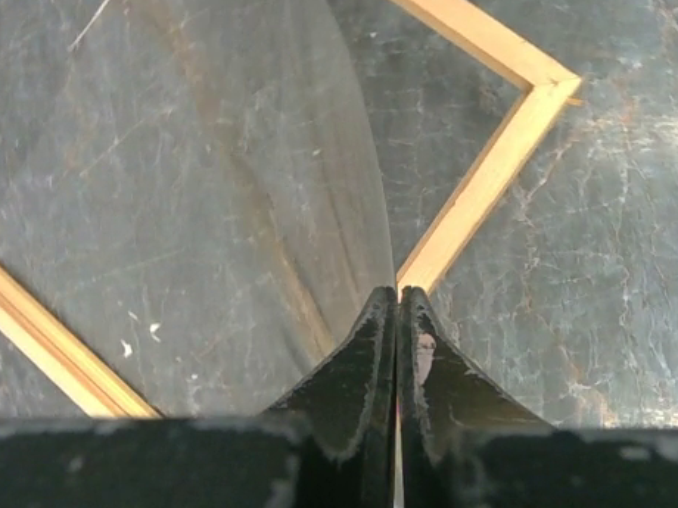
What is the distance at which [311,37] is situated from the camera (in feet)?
1.303

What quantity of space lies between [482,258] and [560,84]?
12.9cm

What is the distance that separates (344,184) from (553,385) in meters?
0.171

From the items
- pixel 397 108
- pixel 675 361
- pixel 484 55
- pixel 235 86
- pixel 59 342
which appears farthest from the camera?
pixel 59 342

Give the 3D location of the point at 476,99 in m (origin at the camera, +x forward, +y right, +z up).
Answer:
(0.367, 0.082, 0.092)

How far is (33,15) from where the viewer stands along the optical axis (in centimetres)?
46.0

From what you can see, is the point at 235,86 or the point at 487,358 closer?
the point at 487,358

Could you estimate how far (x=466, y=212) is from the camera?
0.938ft

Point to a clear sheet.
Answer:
(215, 156)

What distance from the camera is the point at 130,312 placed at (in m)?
0.439

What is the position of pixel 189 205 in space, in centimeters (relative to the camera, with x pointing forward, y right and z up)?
(42.5, -9.6, 3.2)

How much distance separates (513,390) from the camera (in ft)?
1.194

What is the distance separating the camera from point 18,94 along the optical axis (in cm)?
46.4

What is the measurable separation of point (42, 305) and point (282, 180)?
0.193 metres

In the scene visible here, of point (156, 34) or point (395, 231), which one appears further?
point (156, 34)

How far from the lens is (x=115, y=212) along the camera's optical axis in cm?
44.1

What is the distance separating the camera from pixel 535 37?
13.99 inches

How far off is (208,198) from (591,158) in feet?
0.785
